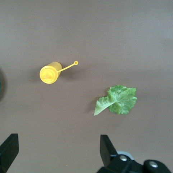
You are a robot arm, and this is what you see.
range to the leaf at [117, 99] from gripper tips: 0.38 m
